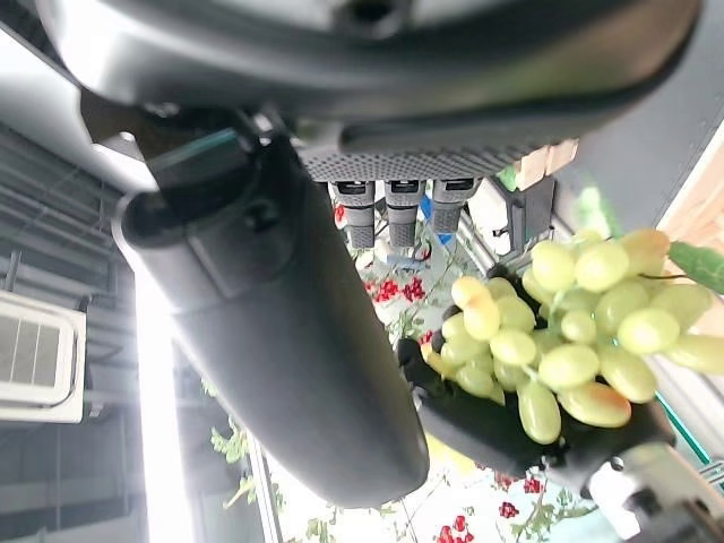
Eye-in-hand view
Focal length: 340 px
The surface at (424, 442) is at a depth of 94 millimetres.
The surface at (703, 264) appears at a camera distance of 188 millimetres.
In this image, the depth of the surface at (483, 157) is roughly 73 millimetres.
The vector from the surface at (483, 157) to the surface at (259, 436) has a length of 75 millimetres.
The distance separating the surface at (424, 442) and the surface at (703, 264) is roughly 208 millimetres.
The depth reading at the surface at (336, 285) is 61 millimetres.
